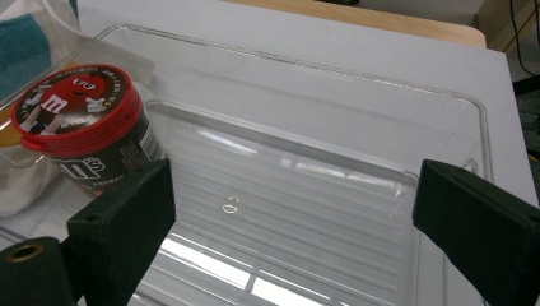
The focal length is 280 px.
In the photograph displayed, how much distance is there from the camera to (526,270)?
0.197ft

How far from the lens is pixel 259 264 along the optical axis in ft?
0.571

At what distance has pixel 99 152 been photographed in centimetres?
15.4

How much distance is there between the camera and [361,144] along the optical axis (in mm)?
235

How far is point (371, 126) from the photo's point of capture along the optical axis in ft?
0.812

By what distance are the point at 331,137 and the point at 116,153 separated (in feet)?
0.542

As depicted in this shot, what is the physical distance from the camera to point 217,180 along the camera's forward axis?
21.3 cm

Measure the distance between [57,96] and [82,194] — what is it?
0.277 ft

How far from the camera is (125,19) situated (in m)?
0.370

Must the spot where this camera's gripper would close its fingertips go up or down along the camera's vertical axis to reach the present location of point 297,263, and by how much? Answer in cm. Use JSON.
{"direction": "down", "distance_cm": 6.1}

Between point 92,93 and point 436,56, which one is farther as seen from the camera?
point 436,56

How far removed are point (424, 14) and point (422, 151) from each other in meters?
1.651

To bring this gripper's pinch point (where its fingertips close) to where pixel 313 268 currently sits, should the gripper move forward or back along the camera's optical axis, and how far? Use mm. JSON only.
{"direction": "forward", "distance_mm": 60}

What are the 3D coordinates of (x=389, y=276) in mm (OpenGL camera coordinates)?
(74, -76, -170)

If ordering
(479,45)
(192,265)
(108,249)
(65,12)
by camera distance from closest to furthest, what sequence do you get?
(108,249) → (192,265) → (65,12) → (479,45)

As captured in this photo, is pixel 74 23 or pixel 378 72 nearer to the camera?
pixel 74 23

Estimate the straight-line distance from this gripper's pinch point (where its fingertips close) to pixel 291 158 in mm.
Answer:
114

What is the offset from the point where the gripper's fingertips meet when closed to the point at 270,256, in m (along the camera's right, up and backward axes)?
(-0.008, -0.058, -0.065)

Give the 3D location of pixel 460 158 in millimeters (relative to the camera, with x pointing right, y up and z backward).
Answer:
(157, -4, -225)

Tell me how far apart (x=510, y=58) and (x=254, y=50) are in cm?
139.4

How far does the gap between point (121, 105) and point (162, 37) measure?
22.7 cm

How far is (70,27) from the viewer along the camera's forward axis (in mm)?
188

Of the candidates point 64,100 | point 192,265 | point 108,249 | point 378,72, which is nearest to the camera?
point 108,249

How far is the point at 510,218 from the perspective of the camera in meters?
0.063

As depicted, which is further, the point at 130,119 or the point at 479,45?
the point at 479,45

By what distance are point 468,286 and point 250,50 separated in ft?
0.959

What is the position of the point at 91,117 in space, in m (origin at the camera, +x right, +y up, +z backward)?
(-0.094, 0.019, -0.146)
